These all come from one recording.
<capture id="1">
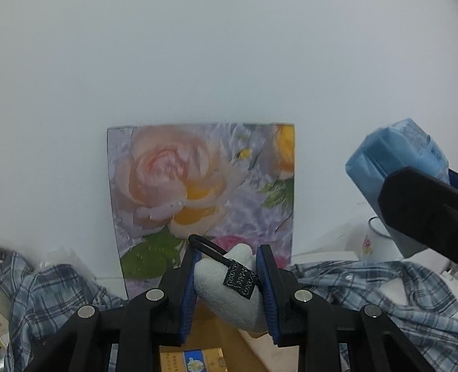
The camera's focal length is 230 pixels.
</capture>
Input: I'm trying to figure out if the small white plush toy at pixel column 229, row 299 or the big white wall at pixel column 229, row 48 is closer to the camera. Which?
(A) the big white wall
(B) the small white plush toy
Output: B
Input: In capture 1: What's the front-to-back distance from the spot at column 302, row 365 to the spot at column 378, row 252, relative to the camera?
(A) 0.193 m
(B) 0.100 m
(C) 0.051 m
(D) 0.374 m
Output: D
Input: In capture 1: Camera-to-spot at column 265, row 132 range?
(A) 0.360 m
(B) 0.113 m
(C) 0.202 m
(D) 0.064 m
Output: A
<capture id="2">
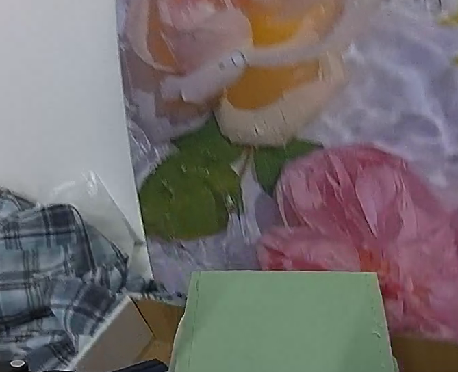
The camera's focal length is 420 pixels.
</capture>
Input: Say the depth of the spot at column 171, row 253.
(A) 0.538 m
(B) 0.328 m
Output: B
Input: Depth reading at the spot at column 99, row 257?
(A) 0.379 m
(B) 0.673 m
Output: A
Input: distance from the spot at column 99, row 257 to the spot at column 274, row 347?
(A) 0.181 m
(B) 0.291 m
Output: B
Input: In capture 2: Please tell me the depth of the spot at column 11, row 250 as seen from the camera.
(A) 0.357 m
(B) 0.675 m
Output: A
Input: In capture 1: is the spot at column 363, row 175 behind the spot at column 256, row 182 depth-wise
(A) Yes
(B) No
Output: B
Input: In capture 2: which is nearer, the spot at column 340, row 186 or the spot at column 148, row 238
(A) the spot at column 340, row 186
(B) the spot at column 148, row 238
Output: A
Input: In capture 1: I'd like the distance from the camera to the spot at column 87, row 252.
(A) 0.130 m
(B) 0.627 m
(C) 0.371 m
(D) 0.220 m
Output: C
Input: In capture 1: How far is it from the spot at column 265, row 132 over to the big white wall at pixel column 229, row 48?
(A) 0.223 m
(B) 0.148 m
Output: B
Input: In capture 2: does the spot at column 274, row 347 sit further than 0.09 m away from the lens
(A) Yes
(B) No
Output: A
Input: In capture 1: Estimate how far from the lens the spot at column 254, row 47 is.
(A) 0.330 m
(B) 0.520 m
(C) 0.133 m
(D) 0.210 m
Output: A
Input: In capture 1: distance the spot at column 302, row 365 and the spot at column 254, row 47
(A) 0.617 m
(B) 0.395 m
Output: B
